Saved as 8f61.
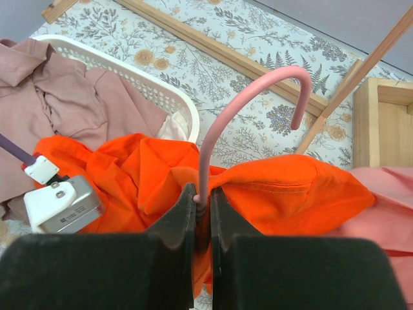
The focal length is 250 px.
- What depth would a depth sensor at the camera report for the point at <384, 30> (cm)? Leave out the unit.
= 47.6
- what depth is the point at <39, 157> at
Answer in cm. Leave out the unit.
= 20.1
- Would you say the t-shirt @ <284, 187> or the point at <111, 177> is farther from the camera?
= point at <111, 177>
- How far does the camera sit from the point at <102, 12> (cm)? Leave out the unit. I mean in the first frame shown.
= 55.8
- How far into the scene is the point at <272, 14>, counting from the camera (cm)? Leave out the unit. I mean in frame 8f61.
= 55.7
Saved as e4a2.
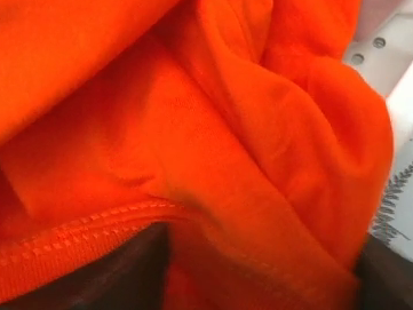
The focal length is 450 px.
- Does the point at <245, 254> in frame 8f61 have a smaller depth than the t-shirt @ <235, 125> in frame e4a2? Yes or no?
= yes
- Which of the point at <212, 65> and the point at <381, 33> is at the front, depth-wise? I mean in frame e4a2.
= point at <212, 65>
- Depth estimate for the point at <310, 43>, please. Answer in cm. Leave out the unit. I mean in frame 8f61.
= 51.8
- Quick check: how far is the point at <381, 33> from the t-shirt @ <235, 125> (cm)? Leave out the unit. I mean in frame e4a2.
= 12.0
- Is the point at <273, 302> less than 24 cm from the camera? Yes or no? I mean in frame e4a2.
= yes
